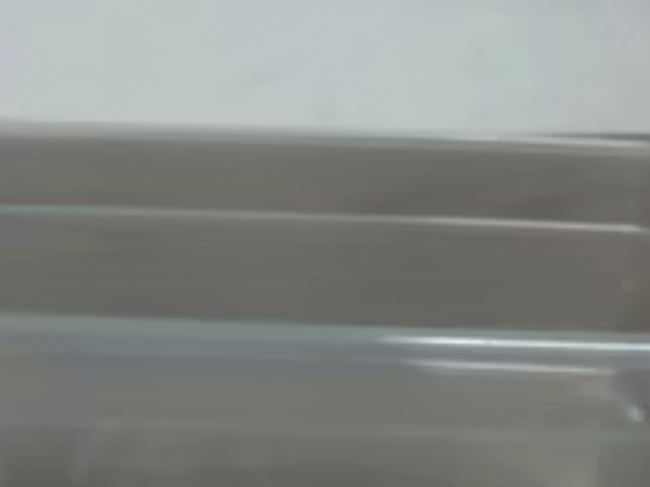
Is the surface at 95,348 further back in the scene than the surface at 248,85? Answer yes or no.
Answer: No
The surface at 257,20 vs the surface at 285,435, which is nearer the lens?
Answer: The surface at 285,435
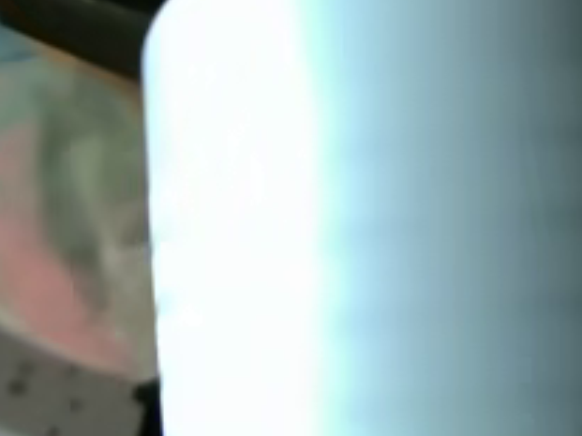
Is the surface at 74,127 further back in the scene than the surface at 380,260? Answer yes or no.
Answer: Yes
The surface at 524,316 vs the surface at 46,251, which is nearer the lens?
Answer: The surface at 524,316
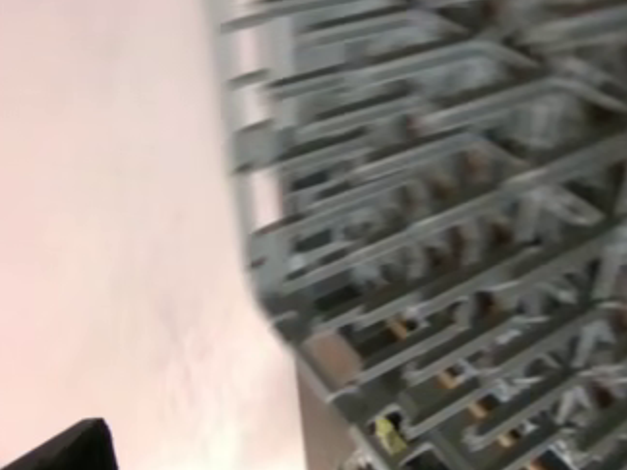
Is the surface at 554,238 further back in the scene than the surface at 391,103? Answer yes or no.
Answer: No
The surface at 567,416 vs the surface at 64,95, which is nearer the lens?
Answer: The surface at 567,416
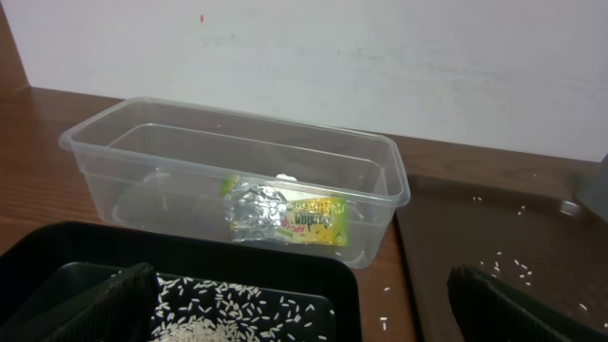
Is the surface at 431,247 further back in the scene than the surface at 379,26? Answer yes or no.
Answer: No
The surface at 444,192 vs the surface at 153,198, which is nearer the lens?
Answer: The surface at 153,198
